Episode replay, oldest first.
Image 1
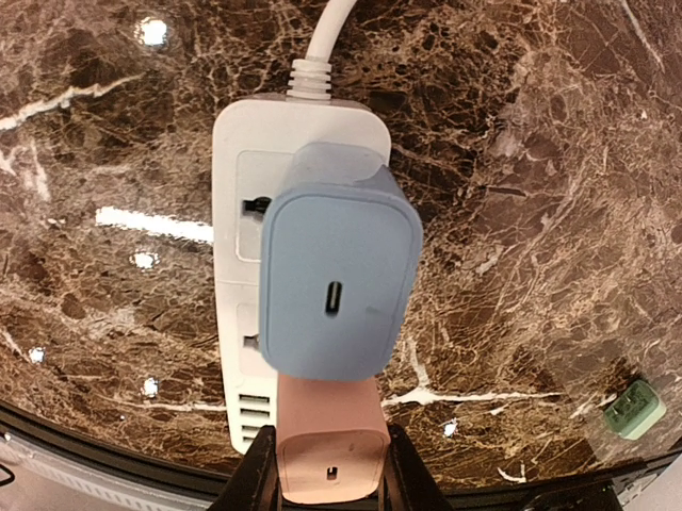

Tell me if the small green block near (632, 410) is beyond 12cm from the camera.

yes

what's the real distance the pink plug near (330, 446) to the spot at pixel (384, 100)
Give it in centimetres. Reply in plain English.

Somewhere around 10.6cm.

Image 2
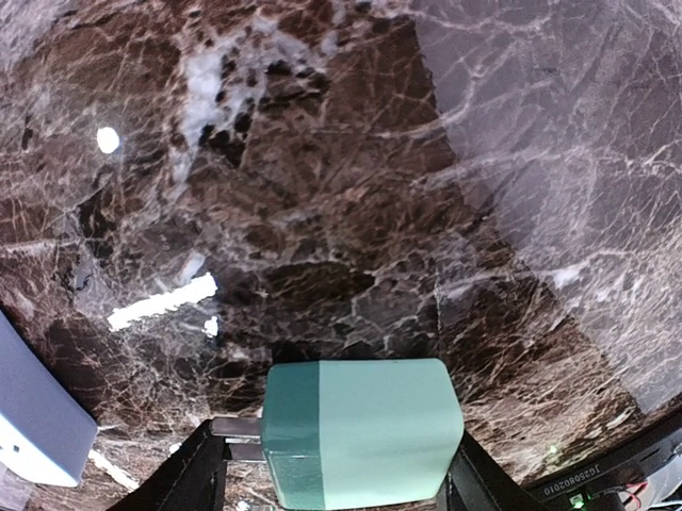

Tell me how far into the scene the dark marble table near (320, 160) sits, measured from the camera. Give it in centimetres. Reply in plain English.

6.7cm.

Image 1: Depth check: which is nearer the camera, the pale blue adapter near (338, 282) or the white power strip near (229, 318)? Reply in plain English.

The pale blue adapter, by the look of it.

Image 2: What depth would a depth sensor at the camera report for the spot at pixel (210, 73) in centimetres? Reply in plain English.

It's roughly 5.9cm from the lens.

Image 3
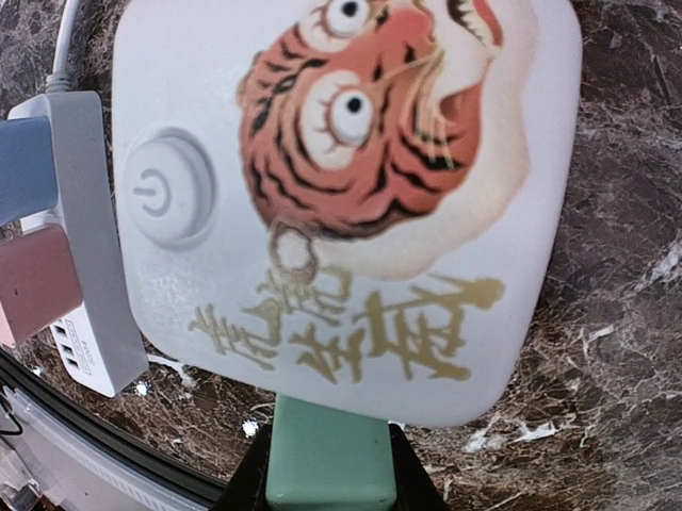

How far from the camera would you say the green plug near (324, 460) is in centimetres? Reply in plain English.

6.5cm from the camera.

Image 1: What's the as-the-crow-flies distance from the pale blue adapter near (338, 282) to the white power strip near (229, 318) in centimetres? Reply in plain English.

Best guess: 6.7cm.

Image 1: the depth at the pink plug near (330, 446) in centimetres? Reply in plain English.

The camera is 7.7cm from the pink plug near (330, 446).

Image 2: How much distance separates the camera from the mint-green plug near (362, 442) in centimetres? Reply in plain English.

It's roughly 7.0cm from the lens.

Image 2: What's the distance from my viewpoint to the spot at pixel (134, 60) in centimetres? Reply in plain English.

Maybe 5.6cm.

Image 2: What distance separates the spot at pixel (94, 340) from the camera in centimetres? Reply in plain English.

That's 8.8cm.

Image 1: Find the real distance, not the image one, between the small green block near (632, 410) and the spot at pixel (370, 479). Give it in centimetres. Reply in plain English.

About 23.7cm, straight-line.

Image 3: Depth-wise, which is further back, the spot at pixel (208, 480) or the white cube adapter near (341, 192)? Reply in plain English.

Farther: the spot at pixel (208, 480)

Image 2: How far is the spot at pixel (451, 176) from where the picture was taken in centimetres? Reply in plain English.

6.9cm.

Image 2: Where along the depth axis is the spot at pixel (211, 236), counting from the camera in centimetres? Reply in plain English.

7.4cm or so.

